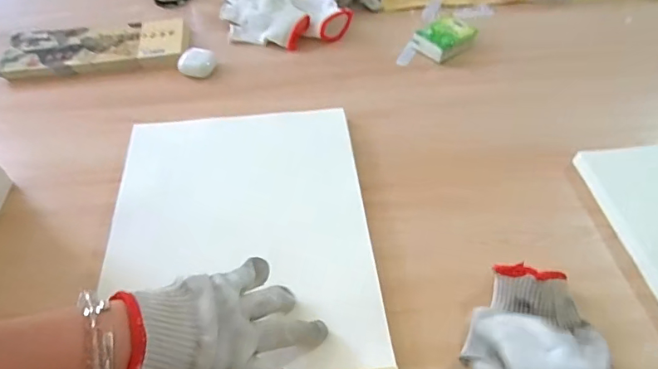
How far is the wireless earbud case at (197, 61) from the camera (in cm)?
67.6
